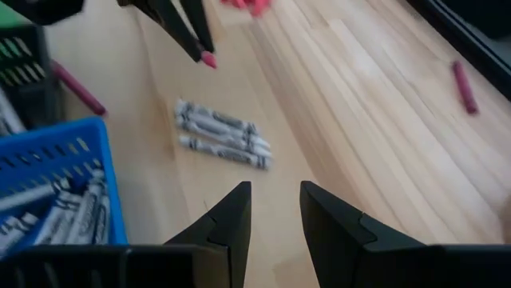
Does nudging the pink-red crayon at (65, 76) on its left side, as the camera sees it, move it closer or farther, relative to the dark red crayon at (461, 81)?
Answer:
Closer
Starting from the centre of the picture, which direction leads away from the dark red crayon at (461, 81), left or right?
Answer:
Left
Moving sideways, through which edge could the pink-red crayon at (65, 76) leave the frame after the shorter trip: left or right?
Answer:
Left
